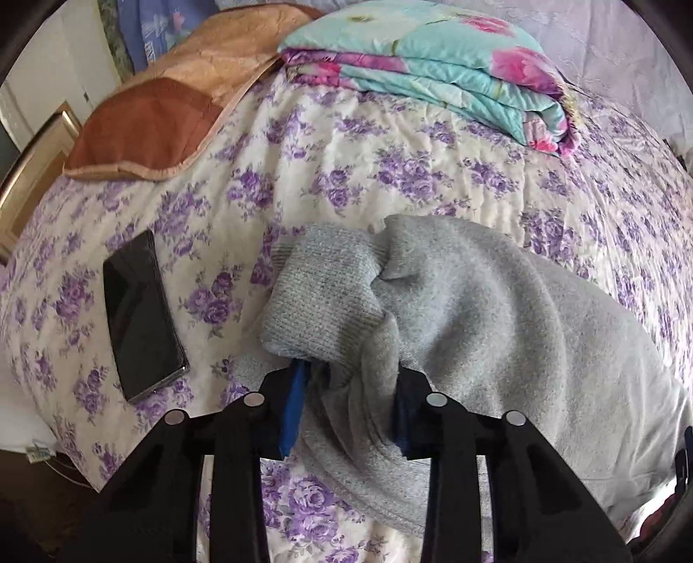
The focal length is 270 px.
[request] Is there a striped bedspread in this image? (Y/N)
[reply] N
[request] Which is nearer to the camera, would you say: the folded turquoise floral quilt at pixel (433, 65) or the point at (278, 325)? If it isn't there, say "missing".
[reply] point at (278, 325)
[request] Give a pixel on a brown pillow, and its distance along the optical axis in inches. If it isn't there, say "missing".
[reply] (147, 126), 9 inches
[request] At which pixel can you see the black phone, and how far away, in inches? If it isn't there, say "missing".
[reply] (141, 316), 7 inches
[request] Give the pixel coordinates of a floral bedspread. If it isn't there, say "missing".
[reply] (390, 173)
